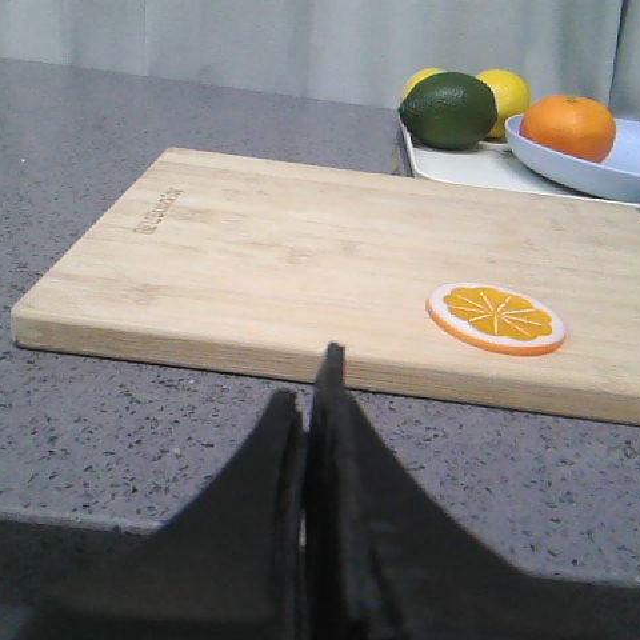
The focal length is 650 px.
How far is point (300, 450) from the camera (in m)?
0.116
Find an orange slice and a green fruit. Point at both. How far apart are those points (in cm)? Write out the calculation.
Orange slice: pixel (496, 319), depth ≈ 27.9 cm
Green fruit: pixel (448, 112), depth ≈ 57.1 cm
Offset across the image ≈ 17.1 cm
Depth offset = 57.1 - 27.9 = 29.2 cm
Total distance = √(offset across the image² + depth offset²) = √(17.1² + 29.2²) = 33.8 cm
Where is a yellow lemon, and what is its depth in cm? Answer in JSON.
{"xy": [511, 90], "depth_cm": 63.3}
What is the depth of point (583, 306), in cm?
31.0
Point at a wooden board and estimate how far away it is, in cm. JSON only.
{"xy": [232, 263], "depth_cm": 30.8}
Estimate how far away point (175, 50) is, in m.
0.743
